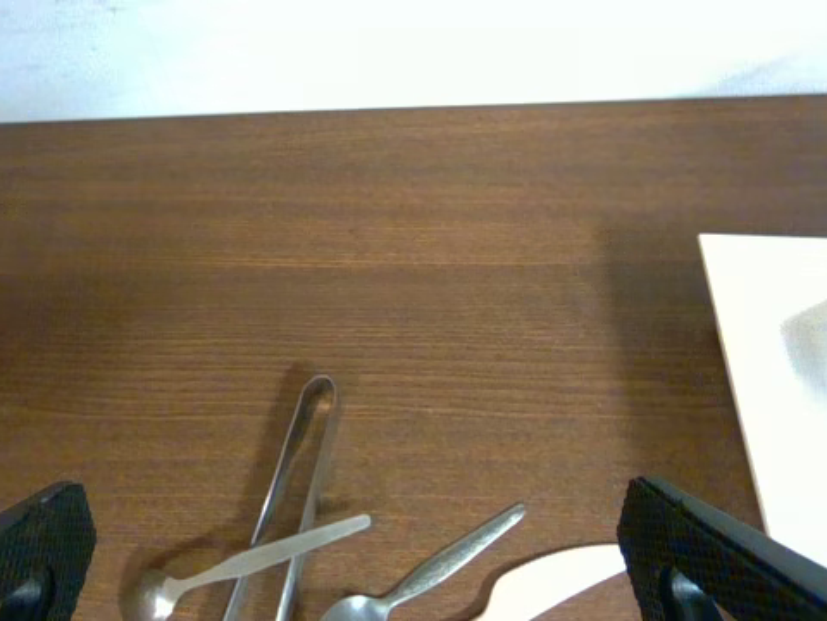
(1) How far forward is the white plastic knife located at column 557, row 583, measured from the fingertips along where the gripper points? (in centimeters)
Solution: 12.2 centimeters ahead.
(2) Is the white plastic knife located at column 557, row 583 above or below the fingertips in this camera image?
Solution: In the camera image, the white plastic knife located at column 557, row 583 is below the fingertips.
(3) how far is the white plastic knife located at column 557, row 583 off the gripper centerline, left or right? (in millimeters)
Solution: Close to 100 millimeters right.
